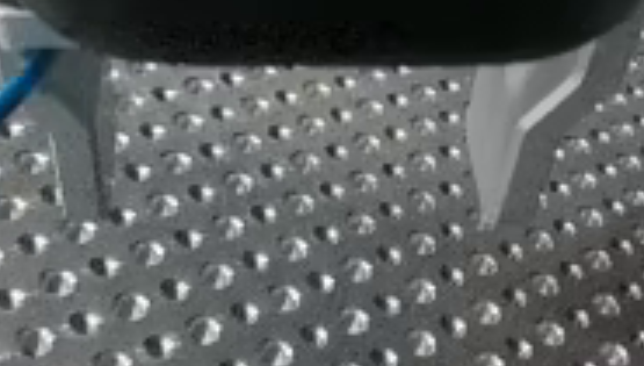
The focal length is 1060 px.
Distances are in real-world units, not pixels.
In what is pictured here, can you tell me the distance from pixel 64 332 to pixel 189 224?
56 mm

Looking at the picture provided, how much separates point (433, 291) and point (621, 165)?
0.388 feet

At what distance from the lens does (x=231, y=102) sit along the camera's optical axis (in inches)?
13.72

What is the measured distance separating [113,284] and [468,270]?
112mm

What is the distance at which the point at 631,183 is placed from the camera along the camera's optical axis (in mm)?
395

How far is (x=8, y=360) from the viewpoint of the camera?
248 millimetres

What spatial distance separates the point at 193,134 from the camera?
33.0 cm

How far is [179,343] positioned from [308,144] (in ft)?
0.324

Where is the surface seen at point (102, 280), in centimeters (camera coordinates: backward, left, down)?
(-27.6, 5.8, 2.6)

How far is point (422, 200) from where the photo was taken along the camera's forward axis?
349mm

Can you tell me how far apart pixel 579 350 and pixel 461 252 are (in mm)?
44

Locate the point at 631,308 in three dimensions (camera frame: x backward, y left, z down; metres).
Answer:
(-0.343, -0.095, 0.039)

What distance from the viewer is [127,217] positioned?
0.297 metres

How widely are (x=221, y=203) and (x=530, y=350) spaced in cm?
9.9

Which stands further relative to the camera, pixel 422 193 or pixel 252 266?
pixel 422 193

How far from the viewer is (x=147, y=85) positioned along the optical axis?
0.339m

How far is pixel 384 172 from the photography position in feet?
1.146

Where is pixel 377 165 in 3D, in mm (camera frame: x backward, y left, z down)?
(-351, -18, -6)

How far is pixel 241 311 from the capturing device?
0.945 ft
